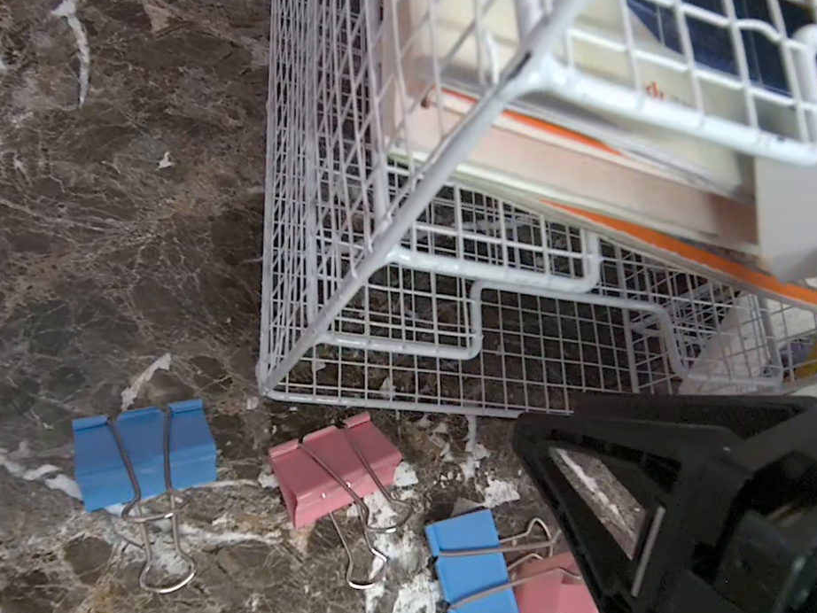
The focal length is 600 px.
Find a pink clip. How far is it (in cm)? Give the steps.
Pixel: (324, 464)
Opposite edges: (280, 489), (394, 446)
Span in pixels = √((394 - 280)² + (489 - 446)²) = 122 px
Physical span ≈ 5.2 cm
Distance from the camera = focal length · physical span / span in pixels = 600 · 5.2 / 122 = 25.6 cm
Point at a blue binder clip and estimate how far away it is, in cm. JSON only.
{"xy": [141, 453], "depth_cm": 22.4}
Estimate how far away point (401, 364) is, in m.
0.299
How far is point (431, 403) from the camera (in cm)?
30.0
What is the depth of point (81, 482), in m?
0.214
